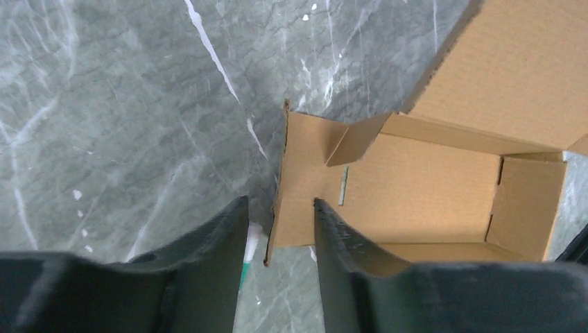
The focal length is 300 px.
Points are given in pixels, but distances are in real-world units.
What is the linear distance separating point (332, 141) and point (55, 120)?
0.163 m

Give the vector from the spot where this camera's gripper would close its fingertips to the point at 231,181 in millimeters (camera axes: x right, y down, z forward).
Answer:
(-33, -9, 40)

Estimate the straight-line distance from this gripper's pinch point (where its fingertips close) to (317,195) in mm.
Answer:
70

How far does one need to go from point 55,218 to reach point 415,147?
0.251 metres

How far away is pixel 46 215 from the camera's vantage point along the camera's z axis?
0.150 meters

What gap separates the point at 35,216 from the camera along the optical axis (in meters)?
0.148

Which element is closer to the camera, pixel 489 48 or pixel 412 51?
pixel 489 48

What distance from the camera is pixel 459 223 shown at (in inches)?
11.08

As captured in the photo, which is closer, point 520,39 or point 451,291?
point 451,291

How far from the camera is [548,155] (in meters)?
0.256

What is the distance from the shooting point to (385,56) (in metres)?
0.232

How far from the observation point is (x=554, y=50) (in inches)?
6.58

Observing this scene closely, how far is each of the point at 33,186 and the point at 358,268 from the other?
165mm

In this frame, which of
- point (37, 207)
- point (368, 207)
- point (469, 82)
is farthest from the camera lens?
point (368, 207)

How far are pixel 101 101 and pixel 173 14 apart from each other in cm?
6.2

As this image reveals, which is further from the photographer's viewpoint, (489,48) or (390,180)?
(390,180)

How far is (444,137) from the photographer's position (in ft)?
0.766

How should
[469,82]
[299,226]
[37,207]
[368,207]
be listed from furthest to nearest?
[368,207]
[299,226]
[469,82]
[37,207]

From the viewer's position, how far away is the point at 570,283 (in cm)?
3.2

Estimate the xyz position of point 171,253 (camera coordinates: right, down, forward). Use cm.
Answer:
(-3.2, 2.3, 7.9)

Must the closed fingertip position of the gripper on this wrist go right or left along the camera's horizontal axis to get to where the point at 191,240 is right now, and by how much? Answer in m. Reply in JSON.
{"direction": "left", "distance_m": 0.025}

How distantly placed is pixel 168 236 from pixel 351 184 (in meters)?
0.132

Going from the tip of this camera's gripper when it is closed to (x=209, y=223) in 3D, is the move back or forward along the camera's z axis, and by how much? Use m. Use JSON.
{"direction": "back", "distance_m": 0.043}

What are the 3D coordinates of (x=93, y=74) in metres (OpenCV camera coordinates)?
(-0.104, -0.049, 0.154)

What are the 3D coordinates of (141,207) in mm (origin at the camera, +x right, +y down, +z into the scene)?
(-86, 22, 168)

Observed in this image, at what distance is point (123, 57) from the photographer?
0.521ft

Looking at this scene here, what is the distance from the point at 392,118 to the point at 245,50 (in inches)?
3.97
